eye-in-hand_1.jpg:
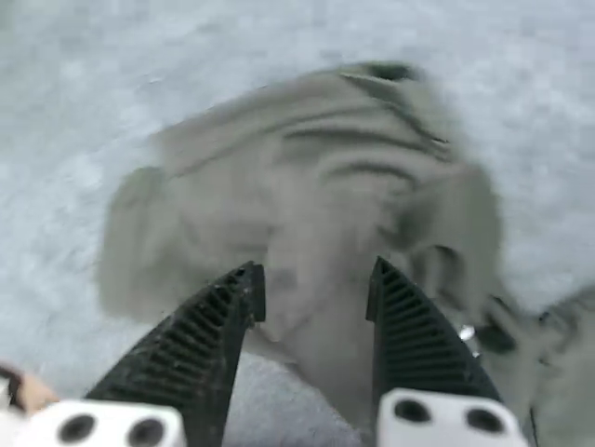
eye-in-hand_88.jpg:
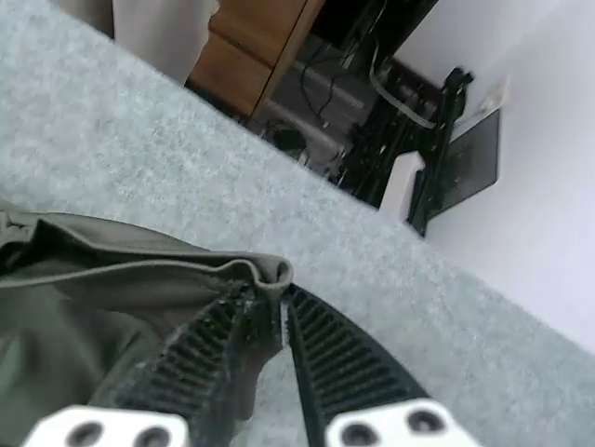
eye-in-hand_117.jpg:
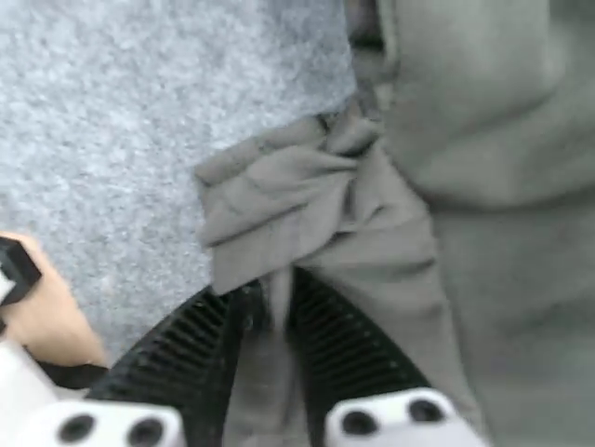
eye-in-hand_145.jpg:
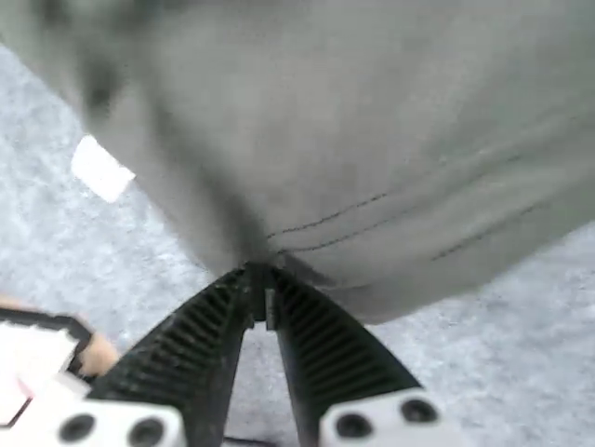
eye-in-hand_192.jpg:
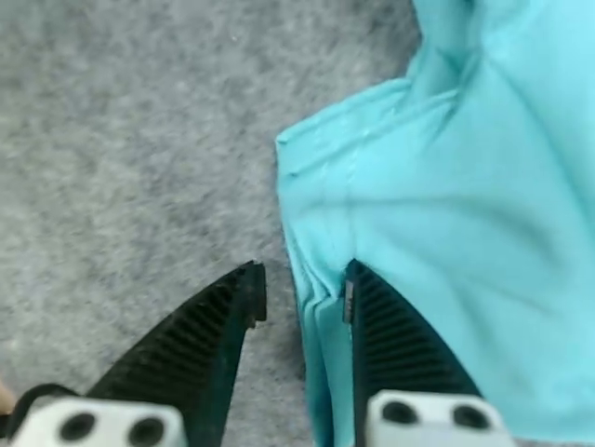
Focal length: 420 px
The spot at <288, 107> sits one hundred five millimetres from the camera.
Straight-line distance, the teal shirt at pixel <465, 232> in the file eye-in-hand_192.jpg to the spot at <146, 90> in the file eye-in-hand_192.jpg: ninety-one millimetres.
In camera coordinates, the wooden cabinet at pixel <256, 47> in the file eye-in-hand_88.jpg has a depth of nine hundred two millimetres.
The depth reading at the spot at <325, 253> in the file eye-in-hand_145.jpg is one hundred forty-seven millimetres.
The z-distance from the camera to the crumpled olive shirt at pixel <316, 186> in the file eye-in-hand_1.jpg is one hundred seventy-six millimetres.
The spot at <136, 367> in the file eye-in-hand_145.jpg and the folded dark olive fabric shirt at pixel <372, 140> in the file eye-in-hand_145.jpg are eighty-six millimetres apart.
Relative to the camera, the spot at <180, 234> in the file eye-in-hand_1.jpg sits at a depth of one hundred ninety millimetres.
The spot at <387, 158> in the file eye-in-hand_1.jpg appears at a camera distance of one hundred sixty-nine millimetres.
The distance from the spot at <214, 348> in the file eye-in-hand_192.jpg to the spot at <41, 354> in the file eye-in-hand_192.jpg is eighty-seven millimetres.
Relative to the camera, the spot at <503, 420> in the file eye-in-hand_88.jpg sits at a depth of three hundred forty-six millimetres.
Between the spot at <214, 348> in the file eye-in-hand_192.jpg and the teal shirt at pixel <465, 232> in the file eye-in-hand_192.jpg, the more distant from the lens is the teal shirt at pixel <465, 232> in the file eye-in-hand_192.jpg.
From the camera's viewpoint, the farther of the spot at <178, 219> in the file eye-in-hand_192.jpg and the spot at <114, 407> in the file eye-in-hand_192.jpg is the spot at <178, 219> in the file eye-in-hand_192.jpg.
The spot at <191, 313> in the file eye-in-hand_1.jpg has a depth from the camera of one hundred seven millimetres.
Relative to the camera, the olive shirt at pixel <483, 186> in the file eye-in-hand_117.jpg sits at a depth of one hundred millimetres.
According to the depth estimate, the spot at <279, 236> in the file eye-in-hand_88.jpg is three hundred thirty-three millimetres from the camera.
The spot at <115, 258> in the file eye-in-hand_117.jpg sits one hundred twenty-one millimetres from the camera.
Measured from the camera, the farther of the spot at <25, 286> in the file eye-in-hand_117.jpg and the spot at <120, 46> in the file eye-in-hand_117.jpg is the spot at <25, 286> in the file eye-in-hand_117.jpg.
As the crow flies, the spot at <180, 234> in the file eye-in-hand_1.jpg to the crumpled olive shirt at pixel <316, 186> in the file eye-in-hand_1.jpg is sixty-five millimetres.
